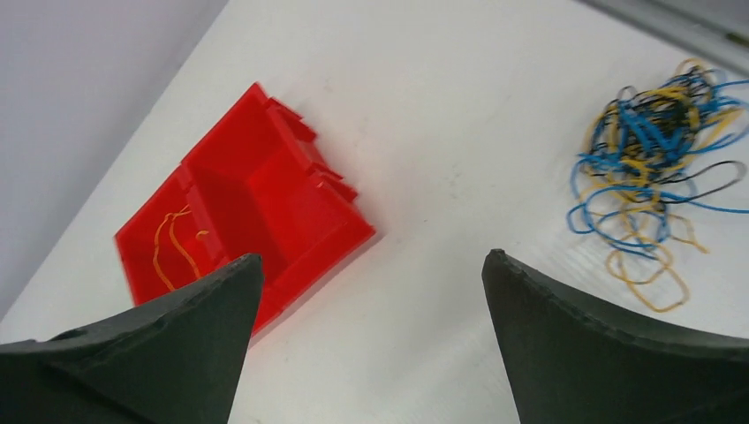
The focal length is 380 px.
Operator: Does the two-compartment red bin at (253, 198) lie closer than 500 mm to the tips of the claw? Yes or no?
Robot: yes
